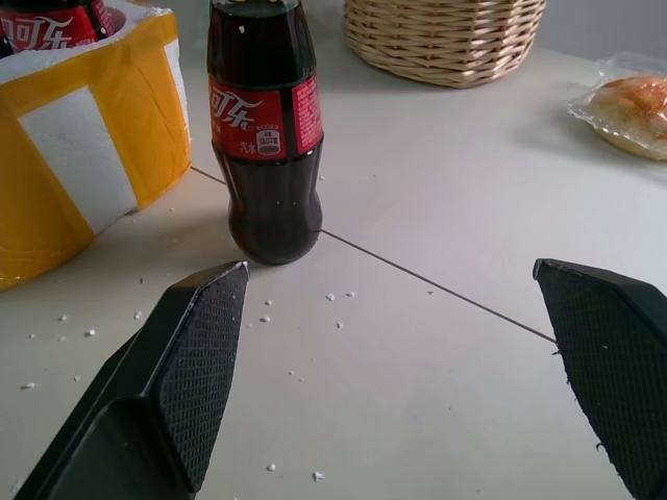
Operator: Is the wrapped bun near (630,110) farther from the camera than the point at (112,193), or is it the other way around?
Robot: The wrapped bun near (630,110)
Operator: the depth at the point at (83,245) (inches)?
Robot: 9.6 inches
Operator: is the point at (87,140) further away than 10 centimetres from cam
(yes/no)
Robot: Yes
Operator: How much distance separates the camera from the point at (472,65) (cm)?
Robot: 38.7 centimetres
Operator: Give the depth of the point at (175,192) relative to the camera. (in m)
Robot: 0.278 metres
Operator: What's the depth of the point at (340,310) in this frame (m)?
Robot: 0.218 metres
